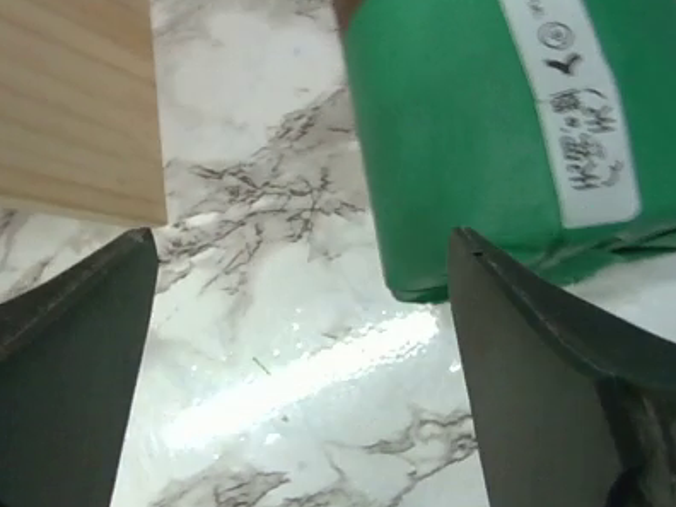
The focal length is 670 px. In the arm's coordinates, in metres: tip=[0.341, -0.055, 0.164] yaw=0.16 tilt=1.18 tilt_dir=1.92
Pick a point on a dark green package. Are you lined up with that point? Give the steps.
Dark green package: pixel (538, 111)
Where the gripper would land if lowered vertically: (464, 289)
Error right in the picture ≈ 0.049 m
Error up in the picture ≈ 0.039 m
Picture right, in the arm's axes = (cos(yaw), sin(yaw)) = (cos(0.16), sin(0.16)) = (0.987, 0.159)
Picture up, in the arm's axes = (-sin(yaw), cos(yaw)) = (-0.159, 0.987)
Move = error right × picture right + error up × picture up = 0.049 × (0.987, 0.159) + 0.039 × (-0.159, 0.987) = (0.042, 0.046) m
Target = tip + move = (0.341, -0.055) + (0.042, 0.046) = (0.383, -0.009) m
Distance to move = √(0.042² + 0.046²) = 0.062 m
Lined up (within 0.02 m)? 0.062 ≥ 0.02, so no
